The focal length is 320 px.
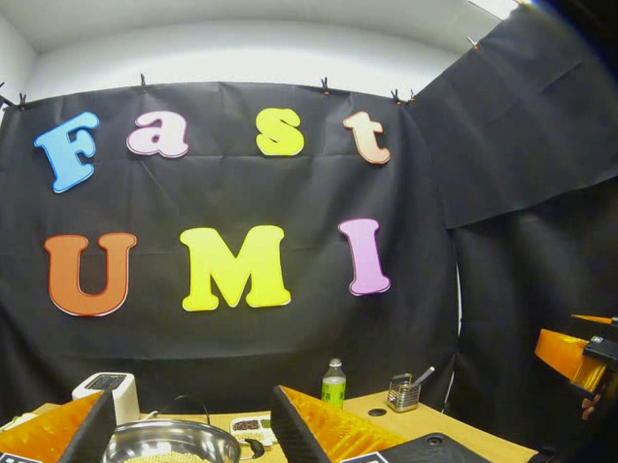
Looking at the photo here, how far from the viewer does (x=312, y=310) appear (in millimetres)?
962

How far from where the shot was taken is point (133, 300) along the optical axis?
31.16 inches

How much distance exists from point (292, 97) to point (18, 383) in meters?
1.606

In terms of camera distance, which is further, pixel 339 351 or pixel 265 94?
pixel 265 94

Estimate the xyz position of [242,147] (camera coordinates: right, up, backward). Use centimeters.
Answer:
(-22.2, 34.8, -106.8)

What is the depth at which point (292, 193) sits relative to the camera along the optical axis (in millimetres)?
1081

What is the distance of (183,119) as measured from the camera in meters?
1.017

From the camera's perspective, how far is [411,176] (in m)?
1.187

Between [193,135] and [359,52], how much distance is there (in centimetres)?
128.2

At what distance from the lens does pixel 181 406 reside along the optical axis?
740 millimetres

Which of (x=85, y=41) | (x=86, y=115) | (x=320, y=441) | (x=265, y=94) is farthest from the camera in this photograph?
(x=85, y=41)

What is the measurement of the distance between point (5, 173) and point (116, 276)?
663 mm

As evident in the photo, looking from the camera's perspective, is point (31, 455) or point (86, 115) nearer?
point (31, 455)

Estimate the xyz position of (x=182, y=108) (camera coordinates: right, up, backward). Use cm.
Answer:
(-44.3, 55.4, -104.0)

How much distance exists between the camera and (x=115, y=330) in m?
0.740

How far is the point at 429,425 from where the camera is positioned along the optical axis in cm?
57.0

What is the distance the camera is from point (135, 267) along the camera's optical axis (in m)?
0.822

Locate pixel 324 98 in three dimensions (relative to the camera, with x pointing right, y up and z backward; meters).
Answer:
(0.110, 0.652, -1.260)

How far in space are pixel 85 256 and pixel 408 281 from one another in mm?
1073

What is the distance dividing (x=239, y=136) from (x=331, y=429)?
1.123 metres

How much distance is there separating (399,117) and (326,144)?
0.420m

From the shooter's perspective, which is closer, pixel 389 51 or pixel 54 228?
pixel 54 228

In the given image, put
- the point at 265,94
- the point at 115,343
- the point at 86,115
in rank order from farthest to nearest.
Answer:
the point at 265,94, the point at 86,115, the point at 115,343
